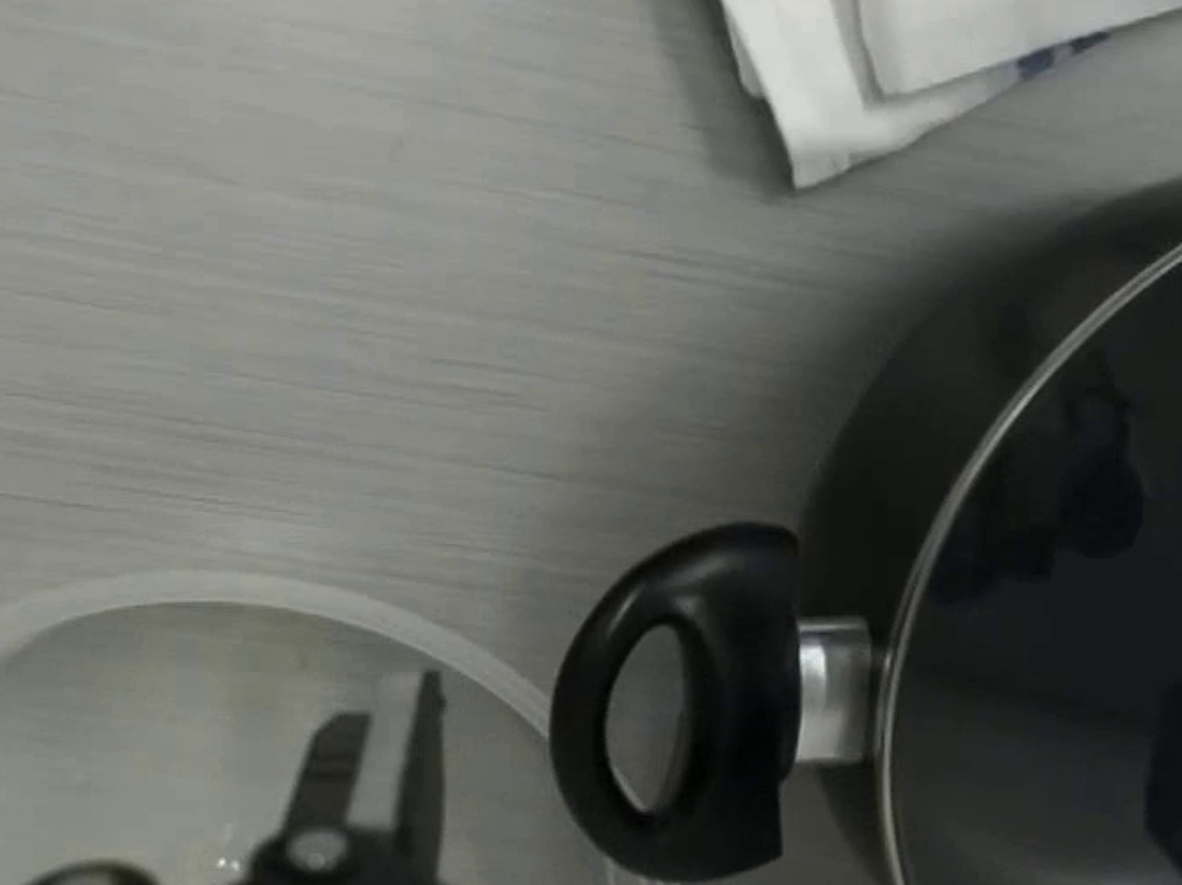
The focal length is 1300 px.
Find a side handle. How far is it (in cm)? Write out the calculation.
Position in the image: (740, 713)
Edges: (674, 542), (674, 882)
Size in the image = 882 - 542 = 340 px
Real size ≈ 7.3 cm
Depth = focal length · real size / size in the image = 1300 · 7.3 / 340 = 27.9 cm
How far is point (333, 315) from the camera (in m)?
0.358
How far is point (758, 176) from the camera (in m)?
0.356
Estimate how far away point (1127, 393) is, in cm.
27.8
